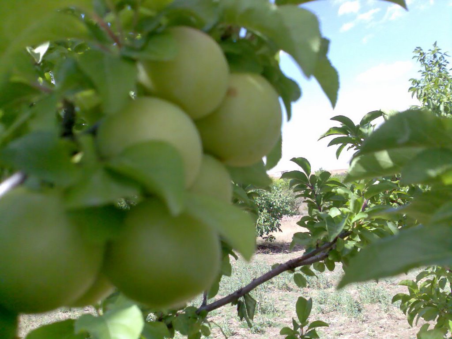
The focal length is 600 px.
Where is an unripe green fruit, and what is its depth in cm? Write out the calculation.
Pixel: (163, 256)
Opposite edges: (107, 254), (220, 259)
Span in pixels = √((220 - 107)² + (259 - 254)²) = 113 px
Real span ≈ 4.0 cm
Distance = focal length · real span / span in pixels = 600 · 4.0 / 113 = 21.2 cm
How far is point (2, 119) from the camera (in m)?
0.236
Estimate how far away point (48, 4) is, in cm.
21.5
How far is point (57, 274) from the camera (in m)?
0.208
